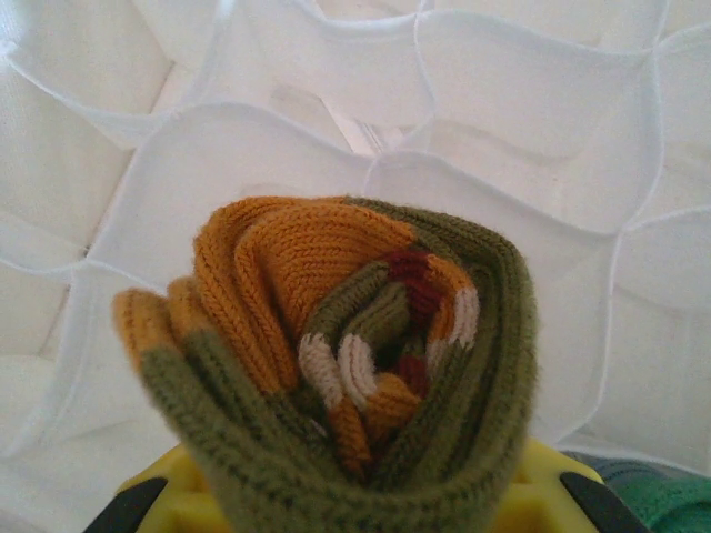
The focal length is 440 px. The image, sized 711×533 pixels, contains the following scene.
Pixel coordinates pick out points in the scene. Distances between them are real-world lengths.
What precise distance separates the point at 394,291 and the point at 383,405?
0.065ft

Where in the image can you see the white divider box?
[511, 222]

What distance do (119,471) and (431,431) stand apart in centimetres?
21.9

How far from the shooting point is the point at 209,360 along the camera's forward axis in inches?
2.42

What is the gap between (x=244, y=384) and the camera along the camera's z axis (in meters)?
0.062

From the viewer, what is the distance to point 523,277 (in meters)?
0.071

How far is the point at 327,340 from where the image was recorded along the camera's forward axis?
7.2 centimetres

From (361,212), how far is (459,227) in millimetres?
18

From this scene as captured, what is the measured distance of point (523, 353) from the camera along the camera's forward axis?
6.3 cm

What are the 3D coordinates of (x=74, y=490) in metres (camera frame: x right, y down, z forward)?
(-0.143, 0.114, 0.220)

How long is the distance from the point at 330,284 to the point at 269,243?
1.3 cm

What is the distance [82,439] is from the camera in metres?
0.230

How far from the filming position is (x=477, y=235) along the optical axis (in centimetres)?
7.6

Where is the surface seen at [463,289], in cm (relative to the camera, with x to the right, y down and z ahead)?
(1.8, 0.4, 7.1)

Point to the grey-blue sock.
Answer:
(656, 494)

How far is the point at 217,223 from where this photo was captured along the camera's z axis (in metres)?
0.074

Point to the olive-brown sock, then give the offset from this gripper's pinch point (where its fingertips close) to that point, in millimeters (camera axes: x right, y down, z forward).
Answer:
[344,356], offset (-3, -20, -24)
